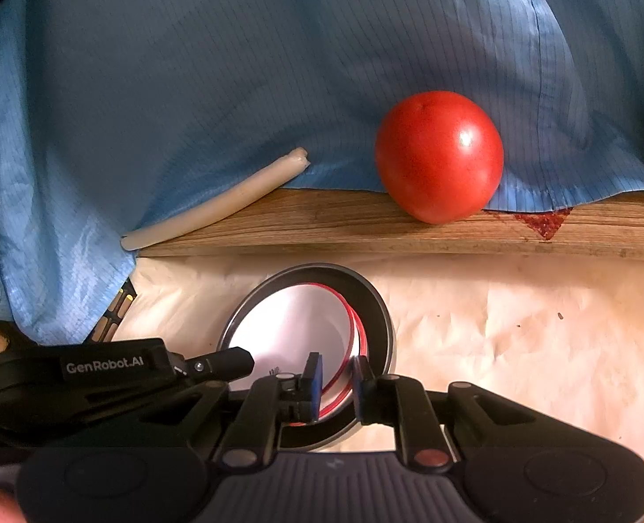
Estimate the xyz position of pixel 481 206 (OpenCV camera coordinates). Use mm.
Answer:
(82, -30, 154)

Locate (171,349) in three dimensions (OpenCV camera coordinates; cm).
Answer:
(-16.2, 9.1, 31.2)

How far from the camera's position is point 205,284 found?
34.5 centimetres

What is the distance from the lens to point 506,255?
0.201 m

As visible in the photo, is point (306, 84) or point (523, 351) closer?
point (523, 351)

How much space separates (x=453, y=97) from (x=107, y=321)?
17.47 inches

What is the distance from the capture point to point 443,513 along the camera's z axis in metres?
0.037

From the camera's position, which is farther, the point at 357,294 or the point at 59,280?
the point at 59,280

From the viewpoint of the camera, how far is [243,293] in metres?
0.307

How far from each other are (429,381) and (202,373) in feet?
0.443

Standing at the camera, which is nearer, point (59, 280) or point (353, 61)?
point (353, 61)

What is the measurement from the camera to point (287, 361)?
17.4cm

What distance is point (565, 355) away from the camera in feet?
0.506

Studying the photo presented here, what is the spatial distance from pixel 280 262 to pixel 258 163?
9.2cm

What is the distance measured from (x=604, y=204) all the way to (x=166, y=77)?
1.007ft

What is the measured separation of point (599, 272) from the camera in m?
0.157

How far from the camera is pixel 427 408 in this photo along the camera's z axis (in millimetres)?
72

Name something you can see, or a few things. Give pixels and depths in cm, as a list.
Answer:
- metal plate [376,313]: 17.5 cm
- wooden board [376,229]: 19.6 cm
- red tomato [438,154]: 13.7 cm
- pale stick [217,203]: 26.5 cm
